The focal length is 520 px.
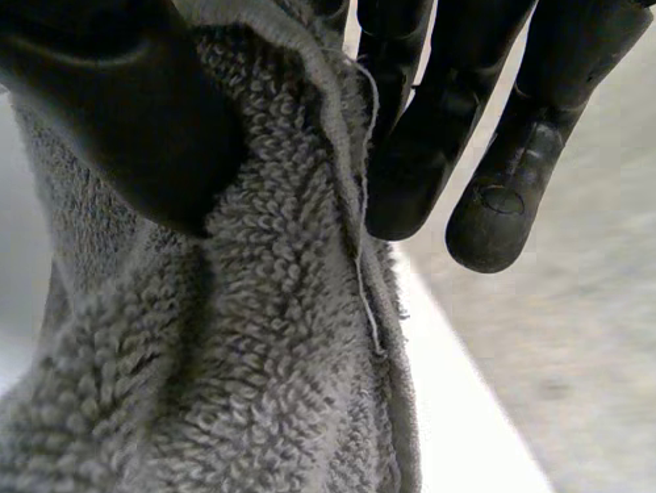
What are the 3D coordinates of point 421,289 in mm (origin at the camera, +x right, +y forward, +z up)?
(125, 697, -59)

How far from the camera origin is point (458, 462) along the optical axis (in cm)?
47.2

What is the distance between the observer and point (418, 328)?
60.8 centimetres

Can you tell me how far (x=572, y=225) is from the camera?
612 millimetres

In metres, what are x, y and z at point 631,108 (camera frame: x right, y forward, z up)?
(0.341, 0.588, 0.155)

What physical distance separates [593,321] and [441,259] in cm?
19.9

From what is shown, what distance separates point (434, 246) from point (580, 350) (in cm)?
22.1

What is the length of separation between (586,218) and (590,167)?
0.197 feet

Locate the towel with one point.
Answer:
(235, 417)

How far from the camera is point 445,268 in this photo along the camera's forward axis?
695mm

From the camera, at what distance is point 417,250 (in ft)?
2.363

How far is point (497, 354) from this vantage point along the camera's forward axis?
25.43 inches

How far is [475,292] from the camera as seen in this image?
0.669m

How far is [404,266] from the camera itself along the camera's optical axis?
70.4cm

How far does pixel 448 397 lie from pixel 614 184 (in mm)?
306
